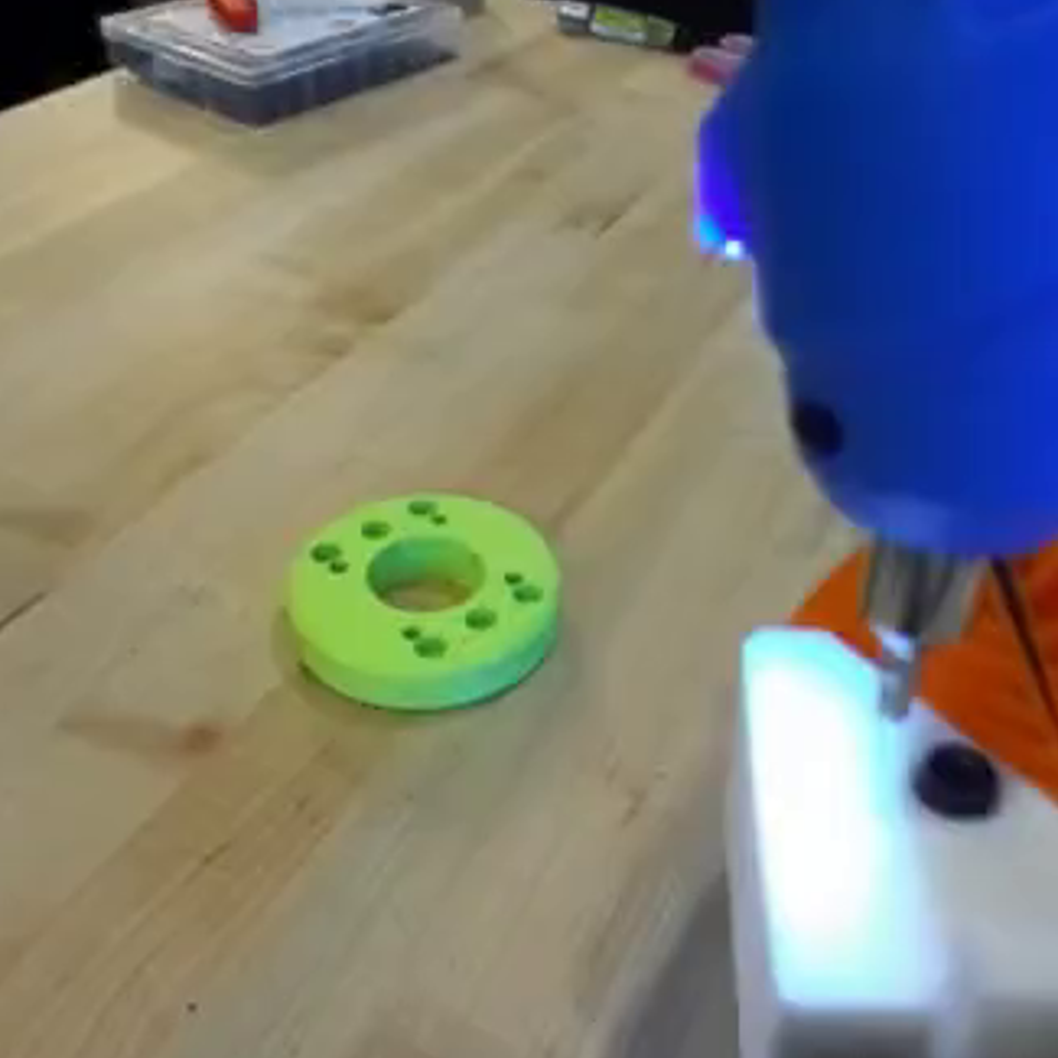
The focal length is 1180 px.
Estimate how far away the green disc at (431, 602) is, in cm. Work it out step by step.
Actual size ≈ 8.4 cm
Edges: (288, 602), (558, 602)
Size in pixels = 558 - 288 = 270 px
Depth = focal length · actual size / size in pixels = 1180 · 8.4 / 270 = 36.7 cm
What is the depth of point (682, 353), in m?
0.555
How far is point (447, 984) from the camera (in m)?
0.298
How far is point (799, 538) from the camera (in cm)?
45.4
